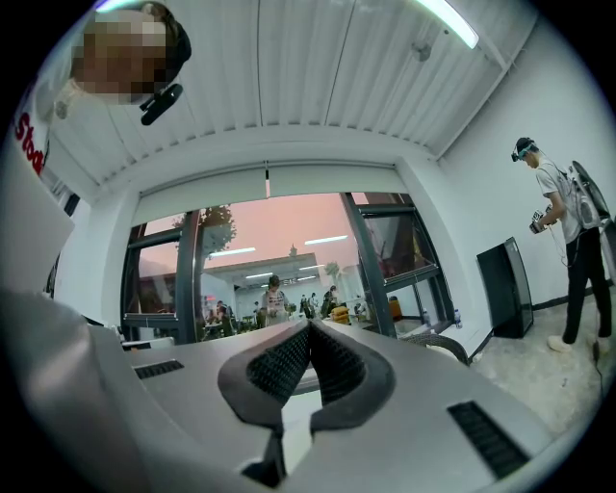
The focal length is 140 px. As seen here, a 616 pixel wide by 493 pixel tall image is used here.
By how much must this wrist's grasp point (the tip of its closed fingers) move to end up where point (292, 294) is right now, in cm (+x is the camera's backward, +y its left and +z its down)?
(-119.2, 15.8, 34.9)

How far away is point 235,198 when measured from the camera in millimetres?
1323

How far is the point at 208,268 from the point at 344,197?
5.236 ft

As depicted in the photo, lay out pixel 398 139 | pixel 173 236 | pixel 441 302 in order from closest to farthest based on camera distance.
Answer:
pixel 173 236 → pixel 441 302 → pixel 398 139

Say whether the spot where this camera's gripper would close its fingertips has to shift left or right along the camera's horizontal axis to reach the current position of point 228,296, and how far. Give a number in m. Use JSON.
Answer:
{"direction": "left", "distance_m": 0.744}

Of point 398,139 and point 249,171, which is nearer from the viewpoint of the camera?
point 249,171

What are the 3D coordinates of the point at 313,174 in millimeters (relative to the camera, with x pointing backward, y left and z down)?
(-1542, -34, -850)

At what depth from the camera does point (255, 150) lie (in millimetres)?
1355

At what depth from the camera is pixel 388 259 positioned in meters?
1.44

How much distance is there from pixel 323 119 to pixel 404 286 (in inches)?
81.47

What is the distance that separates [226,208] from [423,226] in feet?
7.78

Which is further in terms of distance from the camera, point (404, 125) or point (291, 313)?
point (404, 125)

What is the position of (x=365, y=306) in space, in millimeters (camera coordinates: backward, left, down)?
(-1334, -538, 553)

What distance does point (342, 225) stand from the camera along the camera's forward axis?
1.57 m

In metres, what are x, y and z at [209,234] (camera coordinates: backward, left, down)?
(-1.339, 1.045, -0.163)

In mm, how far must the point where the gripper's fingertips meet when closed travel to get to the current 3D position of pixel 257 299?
1297

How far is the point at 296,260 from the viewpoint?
139.3 cm

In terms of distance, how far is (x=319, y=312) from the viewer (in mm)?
1274

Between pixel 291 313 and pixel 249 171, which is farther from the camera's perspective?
pixel 249 171

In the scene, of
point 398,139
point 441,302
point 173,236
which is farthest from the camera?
point 398,139

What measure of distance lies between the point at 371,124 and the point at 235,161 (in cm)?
177.0

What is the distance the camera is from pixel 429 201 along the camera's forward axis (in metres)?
1.44

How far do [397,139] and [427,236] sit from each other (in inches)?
59.52

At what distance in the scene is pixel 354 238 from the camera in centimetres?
149.8

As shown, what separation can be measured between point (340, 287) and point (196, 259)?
1443 millimetres

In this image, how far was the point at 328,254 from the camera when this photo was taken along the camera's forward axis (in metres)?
1.45

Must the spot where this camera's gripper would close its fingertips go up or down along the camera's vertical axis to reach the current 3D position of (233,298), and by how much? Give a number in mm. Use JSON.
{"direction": "down", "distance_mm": 385}
